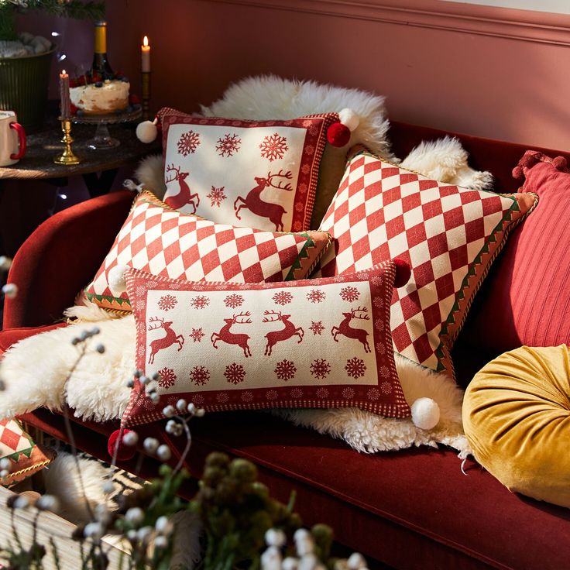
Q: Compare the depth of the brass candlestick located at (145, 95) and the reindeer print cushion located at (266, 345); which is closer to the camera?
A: reindeer print cushion
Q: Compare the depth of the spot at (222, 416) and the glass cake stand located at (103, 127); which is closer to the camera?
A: spot at (222, 416)
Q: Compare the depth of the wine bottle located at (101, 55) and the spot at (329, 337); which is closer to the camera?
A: spot at (329, 337)
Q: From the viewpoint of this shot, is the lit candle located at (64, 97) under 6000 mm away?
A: yes
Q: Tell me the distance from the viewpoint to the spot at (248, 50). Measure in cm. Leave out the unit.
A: 332.4
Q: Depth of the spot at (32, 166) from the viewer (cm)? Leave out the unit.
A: 299.8
